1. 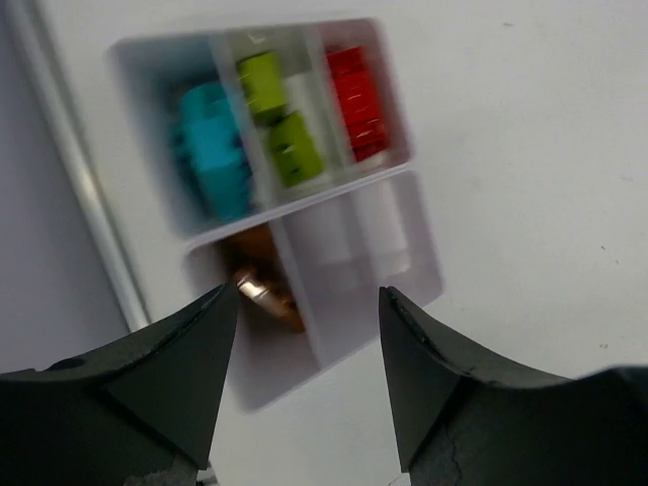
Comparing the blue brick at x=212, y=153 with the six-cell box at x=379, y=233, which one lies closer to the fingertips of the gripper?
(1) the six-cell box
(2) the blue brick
(2) the blue brick
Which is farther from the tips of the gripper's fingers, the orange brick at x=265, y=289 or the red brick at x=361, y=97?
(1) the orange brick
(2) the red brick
(2) the red brick
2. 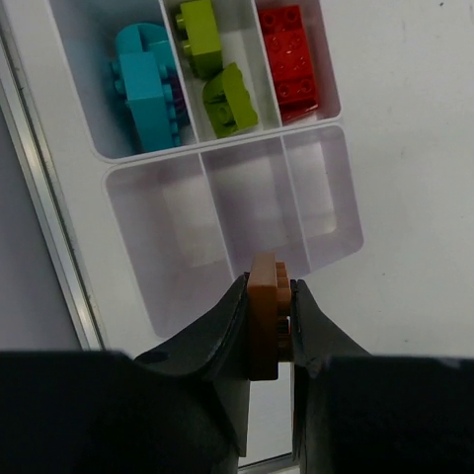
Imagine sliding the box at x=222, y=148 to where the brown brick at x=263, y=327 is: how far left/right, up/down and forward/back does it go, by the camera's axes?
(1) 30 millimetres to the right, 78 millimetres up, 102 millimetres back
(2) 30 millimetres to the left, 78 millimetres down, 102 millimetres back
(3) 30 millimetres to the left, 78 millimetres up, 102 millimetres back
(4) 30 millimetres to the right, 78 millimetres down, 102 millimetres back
(4) 30 millimetres to the right, 78 millimetres down, 102 millimetres back
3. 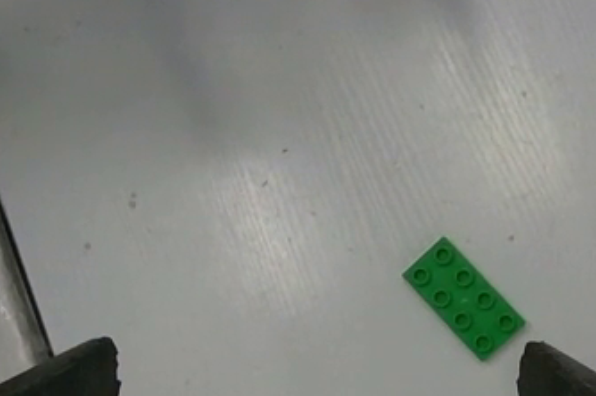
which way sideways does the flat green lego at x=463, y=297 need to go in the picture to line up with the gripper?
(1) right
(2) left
(2) left
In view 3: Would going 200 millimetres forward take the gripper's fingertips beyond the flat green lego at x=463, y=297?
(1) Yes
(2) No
(1) Yes
